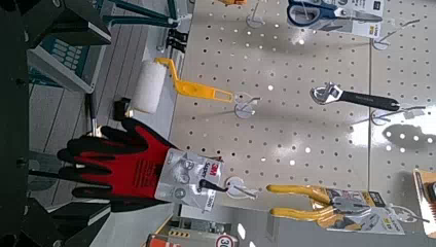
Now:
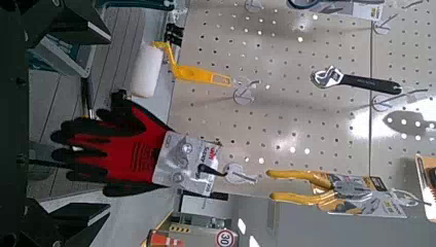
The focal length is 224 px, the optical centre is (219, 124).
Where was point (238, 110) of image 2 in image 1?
[239, 124]
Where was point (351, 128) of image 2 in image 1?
[350, 141]
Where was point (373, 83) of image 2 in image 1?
[372, 100]
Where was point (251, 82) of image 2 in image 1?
[252, 99]
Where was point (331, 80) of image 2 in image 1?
[330, 97]
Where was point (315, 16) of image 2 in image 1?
[315, 32]
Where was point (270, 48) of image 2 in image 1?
[271, 62]
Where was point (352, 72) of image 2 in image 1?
[351, 87]
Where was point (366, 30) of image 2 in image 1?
[365, 45]
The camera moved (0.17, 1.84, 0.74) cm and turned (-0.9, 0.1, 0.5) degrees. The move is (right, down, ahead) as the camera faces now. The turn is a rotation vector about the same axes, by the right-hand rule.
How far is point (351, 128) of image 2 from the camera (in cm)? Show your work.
Same point in image 1: (350, 141)
Lens distortion: small
With the camera's turn undone = (350, 141) rotated by (0.9, -0.1, -0.5) degrees = (349, 136)
Parallax in y = 136 - 128 = 8 px, too small to triangulate
Depth by eye ≈ 43.7 cm
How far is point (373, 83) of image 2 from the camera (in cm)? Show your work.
Same point in image 1: (372, 100)
Lens distortion: small
With the camera's turn undone = (372, 100) rotated by (0.9, -0.1, -0.5) degrees = (371, 95)
Parallax in y = 95 - 83 = 12 px
Pixels from centre = 95 - 124 = -29 px
Depth = (focal length * move down - pixels from centre * move ahead) / parallax = (224 * 1.84 - (-29) * 0.74) / 12 = (412.16 - (-21.46)) / 12 = 433.62 / 12 = 36.1 cm
